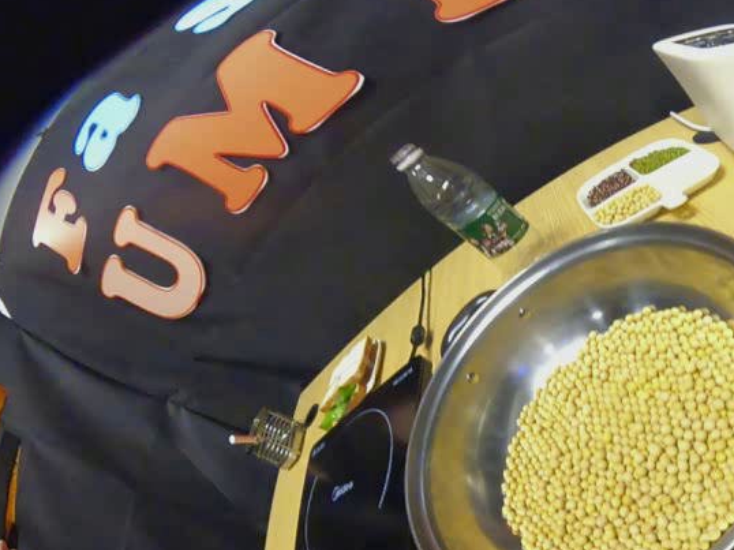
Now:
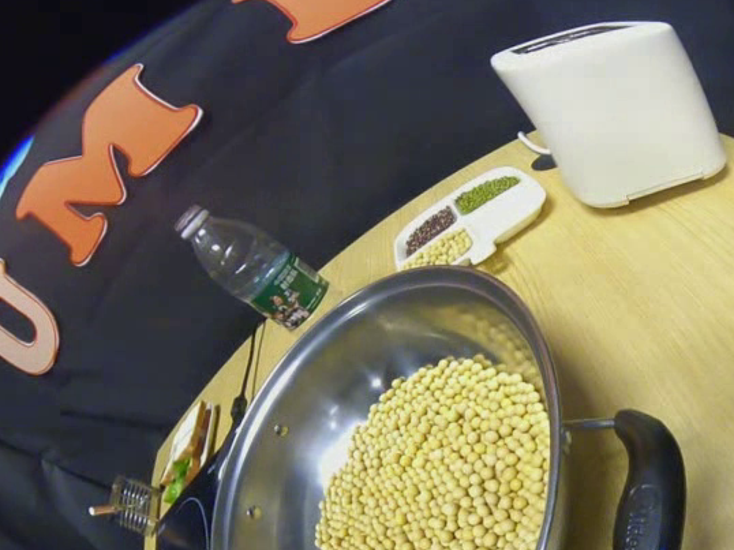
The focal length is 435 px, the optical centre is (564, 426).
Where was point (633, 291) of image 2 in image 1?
out of view
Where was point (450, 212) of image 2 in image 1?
[627, 173]
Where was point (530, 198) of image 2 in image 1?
[705, 163]
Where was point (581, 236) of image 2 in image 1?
out of view
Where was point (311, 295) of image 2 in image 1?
[517, 228]
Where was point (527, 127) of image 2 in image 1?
[683, 107]
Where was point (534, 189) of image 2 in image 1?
[706, 156]
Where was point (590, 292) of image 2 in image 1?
out of view
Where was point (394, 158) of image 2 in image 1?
[558, 128]
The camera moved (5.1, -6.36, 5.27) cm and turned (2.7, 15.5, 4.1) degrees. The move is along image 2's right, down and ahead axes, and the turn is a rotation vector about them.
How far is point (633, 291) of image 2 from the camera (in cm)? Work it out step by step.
Same point in image 1: out of view, so can't triangulate
Estimated depth ≈ 23.9 cm
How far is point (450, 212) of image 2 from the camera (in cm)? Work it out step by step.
Same point in image 1: (627, 173)
Lens distortion: too large to triangulate
Estimated depth ≈ 37.8 cm
